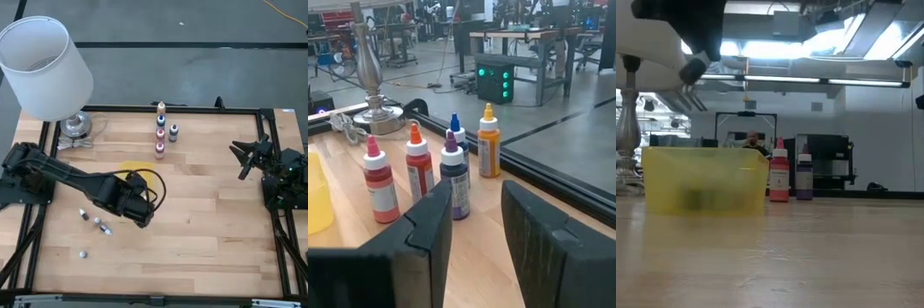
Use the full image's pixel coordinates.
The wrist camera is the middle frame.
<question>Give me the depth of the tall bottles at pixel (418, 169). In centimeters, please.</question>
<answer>36.8 centimeters.</answer>
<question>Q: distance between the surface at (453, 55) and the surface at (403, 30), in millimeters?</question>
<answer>1099 millimeters.</answer>
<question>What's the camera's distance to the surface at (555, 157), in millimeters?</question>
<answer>2612 millimeters.</answer>
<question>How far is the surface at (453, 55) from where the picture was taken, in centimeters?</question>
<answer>556.3 centimeters.</answer>
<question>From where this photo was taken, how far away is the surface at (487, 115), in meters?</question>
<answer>0.429 meters.</answer>
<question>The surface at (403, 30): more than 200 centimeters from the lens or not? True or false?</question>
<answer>True.</answer>
